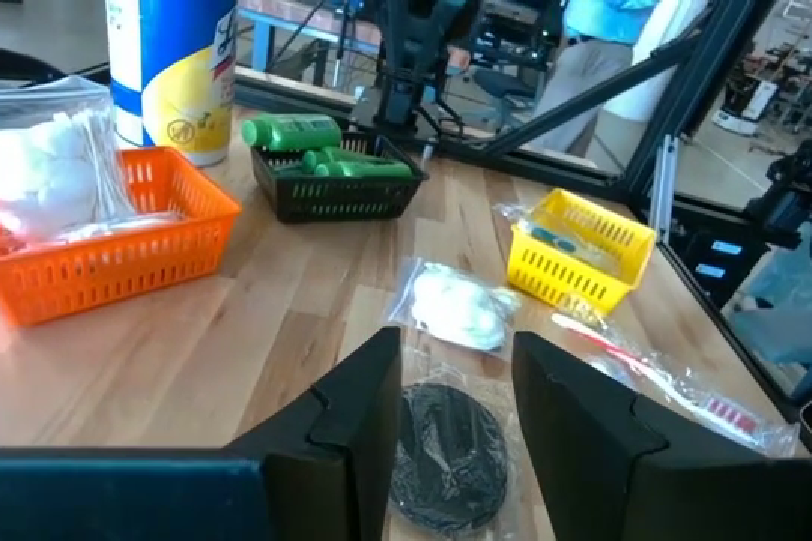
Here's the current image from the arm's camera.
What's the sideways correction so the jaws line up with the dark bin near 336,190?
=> 0.081 meters left
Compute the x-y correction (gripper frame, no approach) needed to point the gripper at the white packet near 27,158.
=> 0.248 meters left, 0.021 meters up
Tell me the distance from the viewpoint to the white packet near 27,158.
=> 0.296 meters
